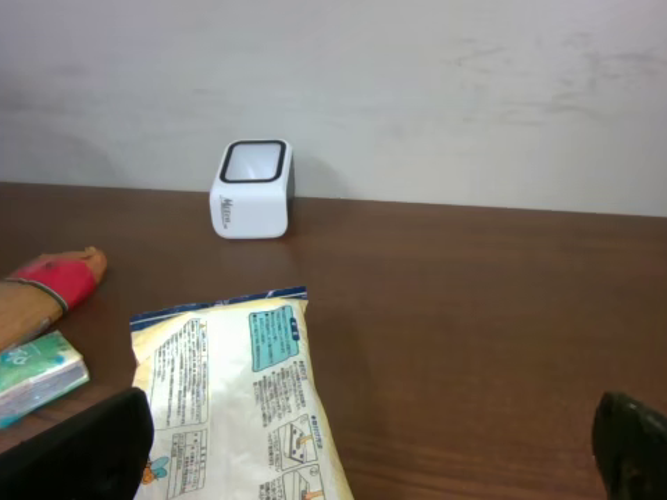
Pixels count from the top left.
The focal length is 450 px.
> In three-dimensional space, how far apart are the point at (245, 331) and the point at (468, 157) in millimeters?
~385 mm.
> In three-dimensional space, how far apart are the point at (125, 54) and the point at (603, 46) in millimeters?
~603 mm.
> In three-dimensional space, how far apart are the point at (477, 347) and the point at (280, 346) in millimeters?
~160 mm.
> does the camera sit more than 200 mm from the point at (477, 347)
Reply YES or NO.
YES.
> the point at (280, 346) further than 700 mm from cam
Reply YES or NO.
NO.
